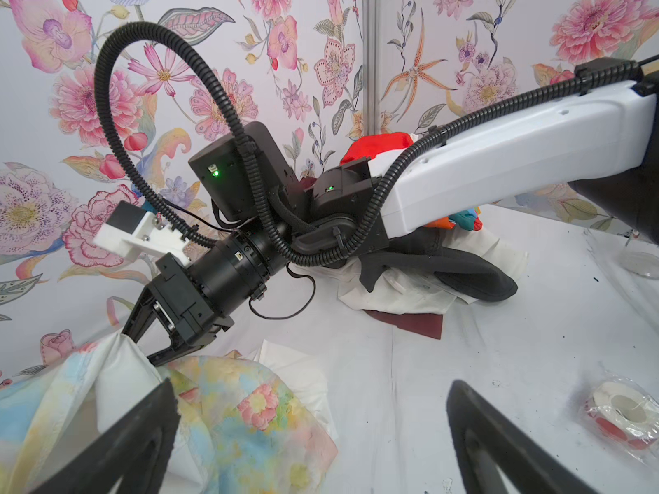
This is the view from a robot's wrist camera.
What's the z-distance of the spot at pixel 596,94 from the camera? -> 19.3 cm.
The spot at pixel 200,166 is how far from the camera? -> 21.2 cm.
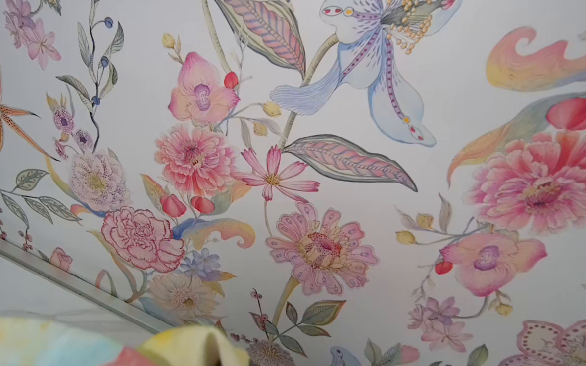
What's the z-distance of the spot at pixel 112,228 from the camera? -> 54.2 cm.
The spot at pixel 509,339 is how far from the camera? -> 50.8 cm.
